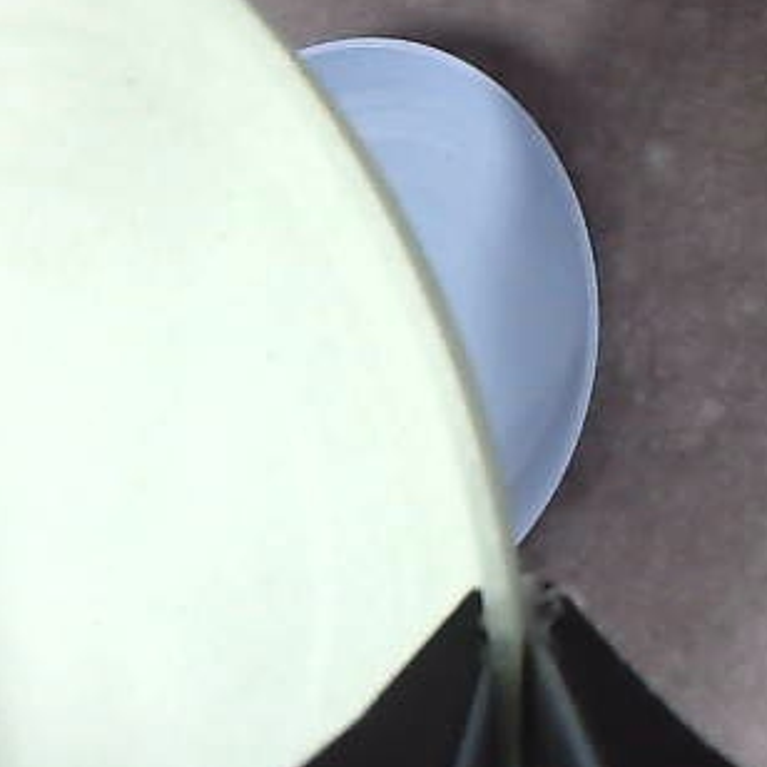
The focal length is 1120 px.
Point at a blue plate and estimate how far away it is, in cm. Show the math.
Position in the image: (486, 195)
Edge pixels: (401, 42), (577, 435)
Span in the image = sqrt((577 - 401)^2 + (435 - 42)^2) = 431 px
Real span: about 14.5 cm
Distance = focal length * real span / span in the image = 1120 * 14.5 / 431 = 37.7 cm
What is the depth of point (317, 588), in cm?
15.6
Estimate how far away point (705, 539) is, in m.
0.341
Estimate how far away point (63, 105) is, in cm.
15.5
